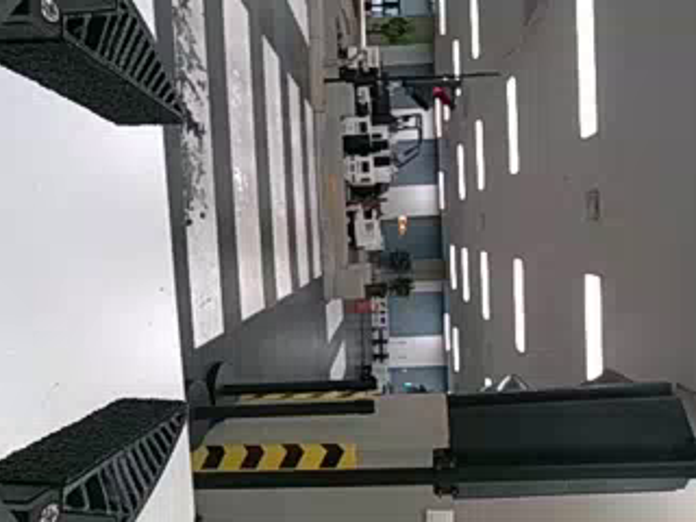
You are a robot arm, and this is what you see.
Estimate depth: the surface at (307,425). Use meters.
The surface at (307,425) has a depth from the camera of 2.455 m.
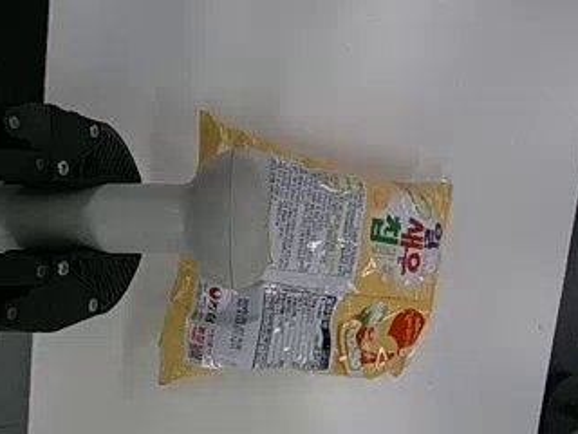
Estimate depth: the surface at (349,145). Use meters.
The surface at (349,145) has a depth from the camera of 0.354 m.
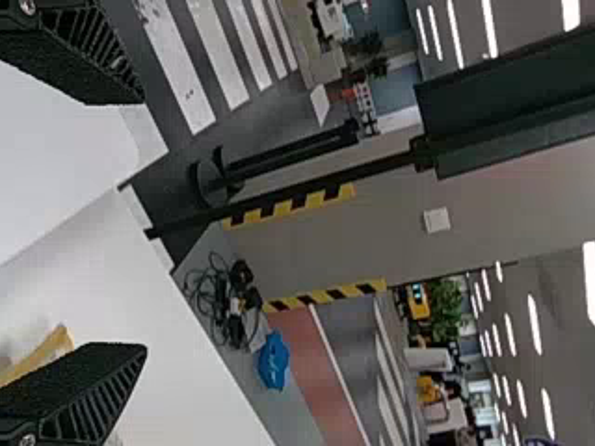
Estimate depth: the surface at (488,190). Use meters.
The surface at (488,190) has a depth from the camera of 2.048 m.
